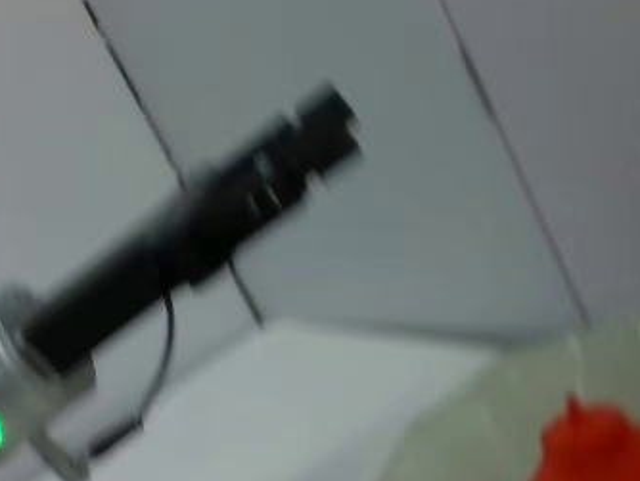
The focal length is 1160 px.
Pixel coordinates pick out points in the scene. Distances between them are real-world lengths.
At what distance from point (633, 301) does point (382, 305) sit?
9.90 inches

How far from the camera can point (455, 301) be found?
0.808 metres

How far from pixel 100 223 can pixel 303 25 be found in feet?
0.994

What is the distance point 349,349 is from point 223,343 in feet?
0.569

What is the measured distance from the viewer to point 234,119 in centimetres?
88.9

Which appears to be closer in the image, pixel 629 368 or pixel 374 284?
pixel 629 368

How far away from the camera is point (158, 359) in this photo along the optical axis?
3.287ft

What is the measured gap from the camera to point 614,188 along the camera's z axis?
63.0 cm

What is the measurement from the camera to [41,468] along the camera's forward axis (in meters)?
0.943

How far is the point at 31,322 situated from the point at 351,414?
34.4 centimetres

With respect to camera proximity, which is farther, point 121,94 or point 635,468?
point 121,94

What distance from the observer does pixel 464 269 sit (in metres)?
0.779

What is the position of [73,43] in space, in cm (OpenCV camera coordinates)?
(-20.2, -16.2, 94.9)

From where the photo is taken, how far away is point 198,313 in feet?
3.360

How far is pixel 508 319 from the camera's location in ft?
2.538

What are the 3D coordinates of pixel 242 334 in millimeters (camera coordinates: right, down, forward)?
(-70, 85, 1045)

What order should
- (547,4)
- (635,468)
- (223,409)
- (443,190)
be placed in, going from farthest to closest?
(223,409)
(443,190)
(547,4)
(635,468)

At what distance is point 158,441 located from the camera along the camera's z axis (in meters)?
0.899

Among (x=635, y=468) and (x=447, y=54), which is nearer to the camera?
(x=635, y=468)

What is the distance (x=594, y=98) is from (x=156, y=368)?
0.520 metres

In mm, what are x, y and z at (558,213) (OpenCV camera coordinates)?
(138, -16, 675)

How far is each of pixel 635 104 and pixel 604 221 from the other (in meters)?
0.087

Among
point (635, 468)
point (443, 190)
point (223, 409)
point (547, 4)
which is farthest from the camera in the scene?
point (223, 409)
